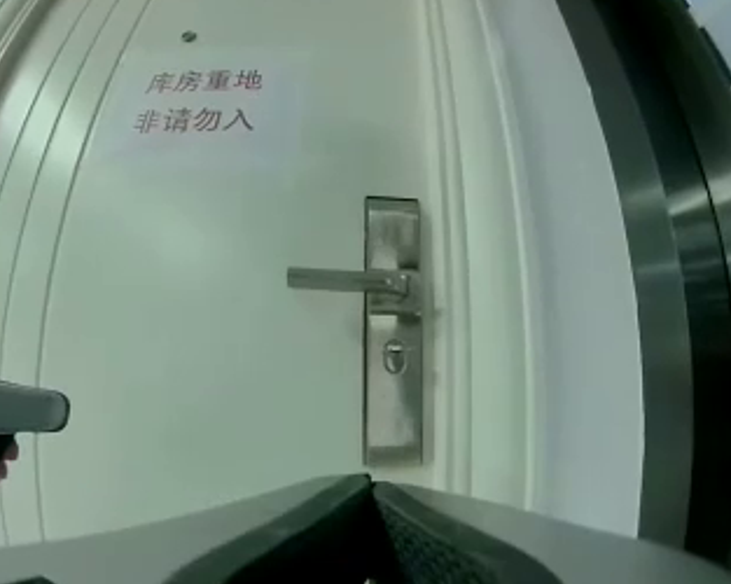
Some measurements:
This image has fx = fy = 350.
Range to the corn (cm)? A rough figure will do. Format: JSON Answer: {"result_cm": null}
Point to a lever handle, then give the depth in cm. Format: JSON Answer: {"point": [353, 279], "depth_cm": 37}
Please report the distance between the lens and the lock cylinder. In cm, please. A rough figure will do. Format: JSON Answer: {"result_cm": 41}
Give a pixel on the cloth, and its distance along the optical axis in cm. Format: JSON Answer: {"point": null, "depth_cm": null}
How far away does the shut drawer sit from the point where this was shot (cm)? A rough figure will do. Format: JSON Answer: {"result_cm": null}
